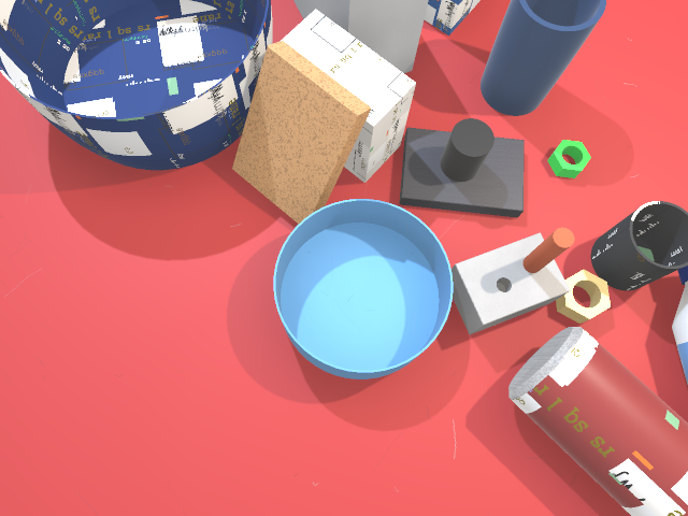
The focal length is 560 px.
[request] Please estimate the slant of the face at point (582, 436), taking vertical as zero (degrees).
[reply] 38
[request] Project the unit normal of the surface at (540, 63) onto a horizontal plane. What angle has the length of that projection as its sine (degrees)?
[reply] 89
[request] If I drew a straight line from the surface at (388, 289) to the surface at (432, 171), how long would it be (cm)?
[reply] 9.9
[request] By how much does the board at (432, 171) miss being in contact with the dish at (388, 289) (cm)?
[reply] 2.1
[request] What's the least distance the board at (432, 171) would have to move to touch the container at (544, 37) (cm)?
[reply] 2.9
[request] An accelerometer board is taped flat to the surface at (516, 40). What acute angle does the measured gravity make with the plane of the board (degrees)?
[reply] 1
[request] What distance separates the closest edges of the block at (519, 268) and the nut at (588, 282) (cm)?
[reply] 0.5
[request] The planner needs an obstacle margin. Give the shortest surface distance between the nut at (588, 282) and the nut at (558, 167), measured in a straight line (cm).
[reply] 8.1
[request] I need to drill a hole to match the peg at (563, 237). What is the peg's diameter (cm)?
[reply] 1.3
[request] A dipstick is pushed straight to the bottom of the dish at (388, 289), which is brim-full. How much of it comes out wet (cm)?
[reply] 4.1
